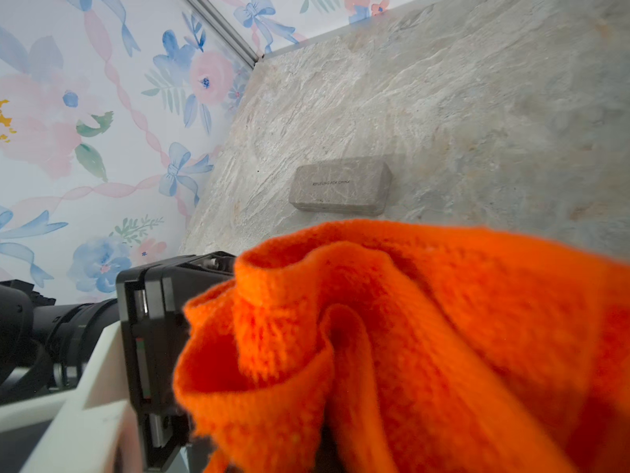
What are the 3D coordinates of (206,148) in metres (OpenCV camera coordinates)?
(-0.330, -0.247, 0.769)

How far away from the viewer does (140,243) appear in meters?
0.687

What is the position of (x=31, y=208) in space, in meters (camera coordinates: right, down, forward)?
(-0.613, -0.057, 0.508)

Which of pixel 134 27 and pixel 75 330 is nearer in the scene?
pixel 75 330

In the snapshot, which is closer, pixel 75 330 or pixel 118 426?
pixel 118 426

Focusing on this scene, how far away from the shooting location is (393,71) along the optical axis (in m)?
0.447

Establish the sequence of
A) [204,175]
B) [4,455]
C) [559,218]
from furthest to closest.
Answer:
[204,175] > [559,218] > [4,455]

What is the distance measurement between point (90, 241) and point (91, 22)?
0.456 metres

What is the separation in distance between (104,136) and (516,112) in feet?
2.541

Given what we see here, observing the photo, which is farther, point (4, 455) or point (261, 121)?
point (261, 121)

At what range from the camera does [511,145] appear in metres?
0.317

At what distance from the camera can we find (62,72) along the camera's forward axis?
505mm

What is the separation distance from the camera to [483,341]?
66 mm

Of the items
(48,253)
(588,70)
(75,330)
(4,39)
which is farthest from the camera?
(48,253)

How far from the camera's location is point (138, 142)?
63.3 cm

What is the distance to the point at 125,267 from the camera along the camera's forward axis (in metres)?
0.670

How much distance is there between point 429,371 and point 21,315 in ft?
0.668

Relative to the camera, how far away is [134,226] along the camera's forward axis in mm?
666

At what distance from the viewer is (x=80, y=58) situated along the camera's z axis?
1.714ft

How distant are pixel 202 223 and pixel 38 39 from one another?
1.524ft

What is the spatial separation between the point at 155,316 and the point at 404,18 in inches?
22.14

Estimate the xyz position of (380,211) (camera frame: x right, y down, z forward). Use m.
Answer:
(0.088, -0.033, 0.379)

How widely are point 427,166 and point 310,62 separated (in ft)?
1.292
